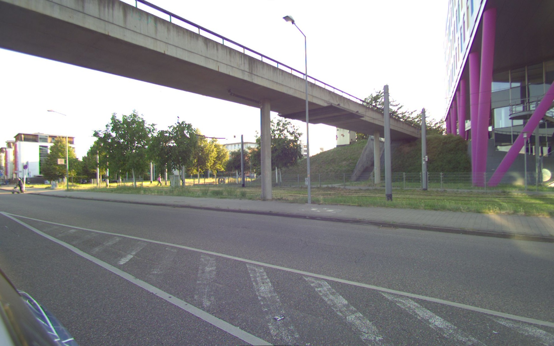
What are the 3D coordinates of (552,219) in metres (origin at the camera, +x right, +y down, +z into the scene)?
(8.32, 1.39, 8.56)

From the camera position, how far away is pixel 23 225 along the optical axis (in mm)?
9069

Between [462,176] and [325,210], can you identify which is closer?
[325,210]

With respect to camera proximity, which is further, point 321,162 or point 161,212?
point 321,162

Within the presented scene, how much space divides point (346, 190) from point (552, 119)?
18.0 metres

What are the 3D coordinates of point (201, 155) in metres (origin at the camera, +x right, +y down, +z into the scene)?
(-13.56, -3.04, 54.93)

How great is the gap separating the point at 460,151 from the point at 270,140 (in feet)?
86.2

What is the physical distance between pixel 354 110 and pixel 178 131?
1447 cm

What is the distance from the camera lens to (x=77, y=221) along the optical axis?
10075 millimetres

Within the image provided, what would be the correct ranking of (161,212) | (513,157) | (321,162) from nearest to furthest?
(161,212)
(513,157)
(321,162)

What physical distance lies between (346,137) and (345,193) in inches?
975

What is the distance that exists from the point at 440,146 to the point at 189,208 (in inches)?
1224

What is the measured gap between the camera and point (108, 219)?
10449 millimetres

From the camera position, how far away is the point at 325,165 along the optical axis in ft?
142

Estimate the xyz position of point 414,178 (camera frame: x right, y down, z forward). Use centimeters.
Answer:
(1572, 72, 3187)

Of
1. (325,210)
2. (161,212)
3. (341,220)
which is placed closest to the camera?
(341,220)

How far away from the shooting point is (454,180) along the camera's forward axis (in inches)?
1168

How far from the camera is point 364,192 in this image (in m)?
23.9

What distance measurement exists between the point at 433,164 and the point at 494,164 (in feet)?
18.2

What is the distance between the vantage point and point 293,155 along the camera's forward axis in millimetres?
33159

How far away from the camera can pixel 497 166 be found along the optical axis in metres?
29.2

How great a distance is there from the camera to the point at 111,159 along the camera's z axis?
28.1m

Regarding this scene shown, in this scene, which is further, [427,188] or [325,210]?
[427,188]
